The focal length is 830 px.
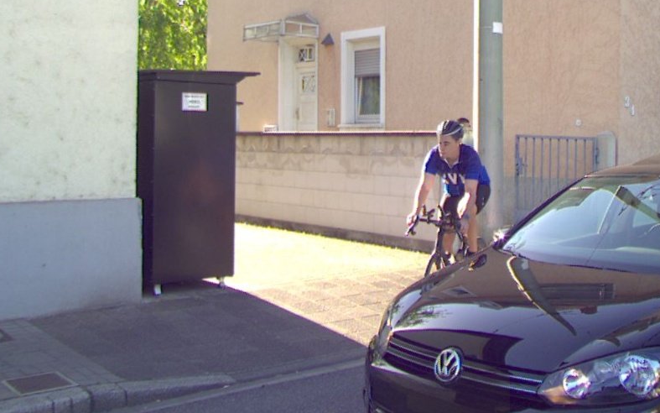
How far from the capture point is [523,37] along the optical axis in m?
13.3

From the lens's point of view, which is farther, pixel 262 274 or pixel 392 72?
pixel 392 72

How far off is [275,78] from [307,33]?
1411 millimetres

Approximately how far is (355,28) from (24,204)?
1078 cm

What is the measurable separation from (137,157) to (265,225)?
212 inches

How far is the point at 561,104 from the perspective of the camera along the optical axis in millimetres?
12799

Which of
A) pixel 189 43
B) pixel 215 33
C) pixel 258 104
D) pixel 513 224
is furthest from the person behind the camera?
pixel 189 43

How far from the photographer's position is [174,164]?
750cm

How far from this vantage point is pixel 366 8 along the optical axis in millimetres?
16145

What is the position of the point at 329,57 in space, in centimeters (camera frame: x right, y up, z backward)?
(-3, 297, -1713)

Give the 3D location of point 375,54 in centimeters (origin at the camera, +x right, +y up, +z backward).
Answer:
(90, 287, -1628)

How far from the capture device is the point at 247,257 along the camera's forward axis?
9626mm

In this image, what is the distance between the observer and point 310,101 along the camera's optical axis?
60.0 ft

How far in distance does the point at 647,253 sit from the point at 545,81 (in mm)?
8120

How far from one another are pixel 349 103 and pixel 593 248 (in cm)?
1177

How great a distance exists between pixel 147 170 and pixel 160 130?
43cm

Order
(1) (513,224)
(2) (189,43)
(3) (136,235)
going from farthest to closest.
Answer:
1. (2) (189,43)
2. (3) (136,235)
3. (1) (513,224)

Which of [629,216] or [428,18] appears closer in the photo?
[629,216]

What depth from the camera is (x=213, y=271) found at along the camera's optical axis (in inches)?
306

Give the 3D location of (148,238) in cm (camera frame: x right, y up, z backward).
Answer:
(-163, -28, -752)

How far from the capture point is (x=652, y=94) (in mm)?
12469

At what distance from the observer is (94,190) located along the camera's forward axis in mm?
7036
